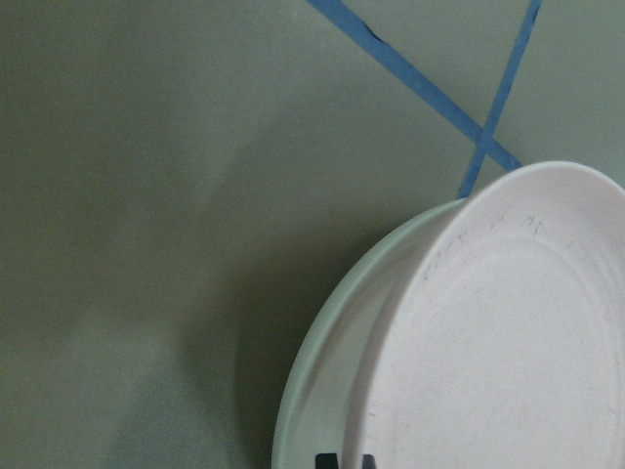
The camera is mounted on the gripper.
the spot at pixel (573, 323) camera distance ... 0.233 meters
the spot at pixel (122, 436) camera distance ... 0.168 meters
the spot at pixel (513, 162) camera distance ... 0.268 meters
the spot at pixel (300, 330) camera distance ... 0.201 meters
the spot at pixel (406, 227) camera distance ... 0.218 meters
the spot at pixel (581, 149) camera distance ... 0.306 meters
